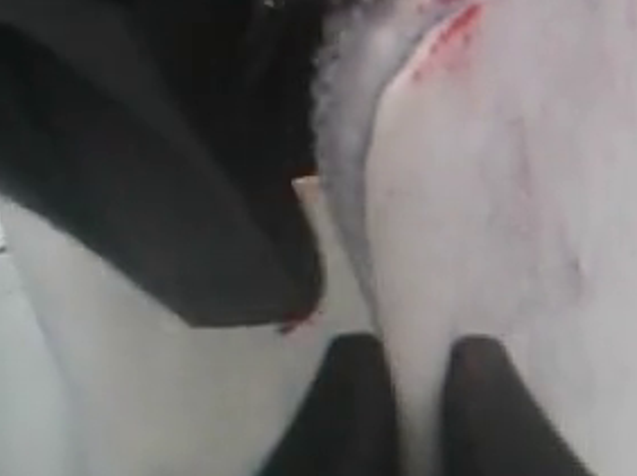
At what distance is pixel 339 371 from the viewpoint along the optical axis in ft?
0.36

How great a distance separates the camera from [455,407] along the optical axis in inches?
3.95

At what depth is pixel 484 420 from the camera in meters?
0.10

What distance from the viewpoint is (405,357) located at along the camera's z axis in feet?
0.37

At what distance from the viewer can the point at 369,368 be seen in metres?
0.11
